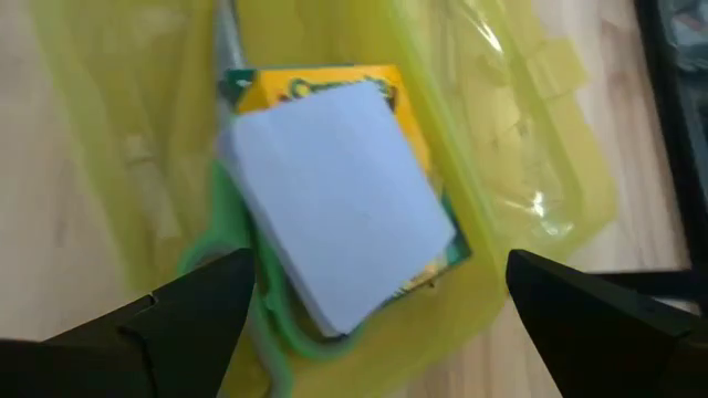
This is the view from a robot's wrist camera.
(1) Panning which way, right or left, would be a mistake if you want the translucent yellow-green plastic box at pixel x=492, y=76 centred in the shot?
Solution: left
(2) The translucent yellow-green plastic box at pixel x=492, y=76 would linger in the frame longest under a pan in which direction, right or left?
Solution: right
